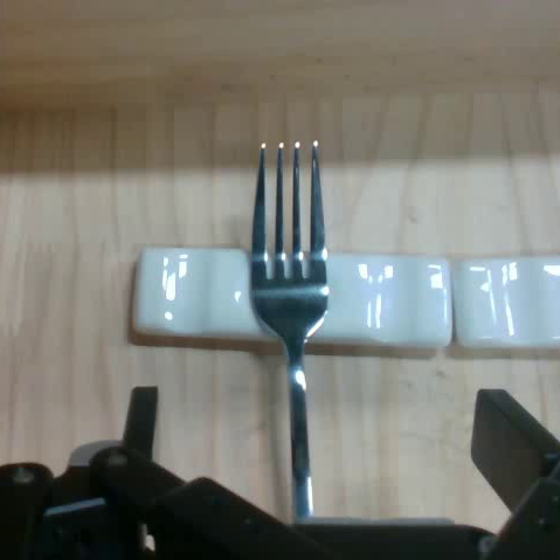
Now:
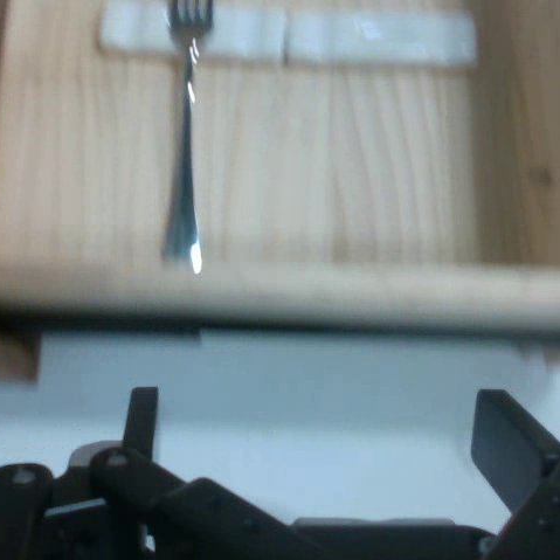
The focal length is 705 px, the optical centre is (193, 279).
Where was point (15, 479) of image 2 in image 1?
on the gripper
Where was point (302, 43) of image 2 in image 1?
[481, 321]
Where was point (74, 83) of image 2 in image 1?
[95, 394]
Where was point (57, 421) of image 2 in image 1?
out of view
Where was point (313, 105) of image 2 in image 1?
hidden
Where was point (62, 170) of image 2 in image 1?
out of view
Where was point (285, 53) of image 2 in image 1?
[454, 334]
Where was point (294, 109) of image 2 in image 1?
hidden
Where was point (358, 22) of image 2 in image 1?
out of view
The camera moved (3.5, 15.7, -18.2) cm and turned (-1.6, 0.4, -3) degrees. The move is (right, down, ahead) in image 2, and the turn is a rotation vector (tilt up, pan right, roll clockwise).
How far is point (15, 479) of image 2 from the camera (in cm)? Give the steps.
Same point in image 1: it moves with the camera, so can't triangulate
Depth by eye ≈ 12.0 cm
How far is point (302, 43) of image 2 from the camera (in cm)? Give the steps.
Same point in image 1: (481, 321)
Lens distortion: small
With the camera's turn undone = (481, 321) rotated by (1.6, -0.4, 3) degrees = (473, 316)
Parallax in y = 316 − 43 = 273 px
Pixels from centre = 316 − 279 = 37 px
Depth = (focal length × move down − pixels from centre × move ahead) ÷ parallax = (705 × 15.7 − 37 × (-18.2)) ÷ 273 = (11068.5 − (-673.4)) ÷ 273 = 11741.9 ÷ 273 = 43.0 cm
